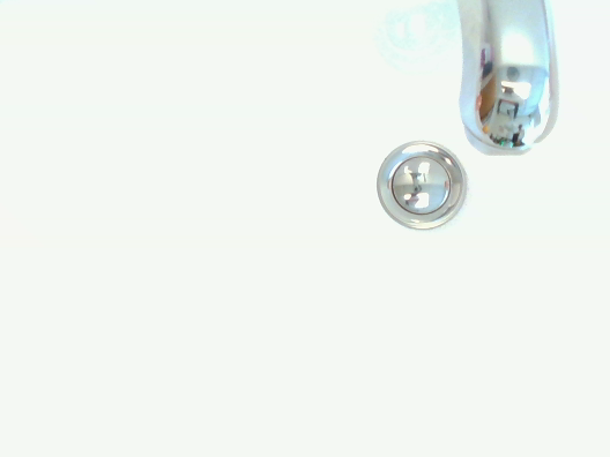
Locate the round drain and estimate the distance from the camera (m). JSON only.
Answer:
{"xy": [421, 184], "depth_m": 0.477}

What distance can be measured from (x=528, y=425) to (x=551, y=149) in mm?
186

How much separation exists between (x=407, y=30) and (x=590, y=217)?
0.180 metres

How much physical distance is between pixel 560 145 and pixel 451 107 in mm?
78

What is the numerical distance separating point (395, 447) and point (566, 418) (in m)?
0.114

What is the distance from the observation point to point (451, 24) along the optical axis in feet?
1.617

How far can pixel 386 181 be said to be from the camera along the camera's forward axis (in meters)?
0.481

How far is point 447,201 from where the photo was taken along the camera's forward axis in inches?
18.75

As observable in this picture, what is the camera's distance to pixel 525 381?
0.470 meters

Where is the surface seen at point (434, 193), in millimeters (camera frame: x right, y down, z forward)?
(88, -24, 476)

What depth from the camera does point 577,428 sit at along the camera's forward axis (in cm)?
46.6

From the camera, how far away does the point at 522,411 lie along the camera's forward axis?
0.469m

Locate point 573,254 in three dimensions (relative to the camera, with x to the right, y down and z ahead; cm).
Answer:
(18.0, 1.7, 47.3)

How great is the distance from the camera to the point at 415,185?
18.79 inches

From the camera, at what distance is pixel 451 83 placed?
0.489 meters
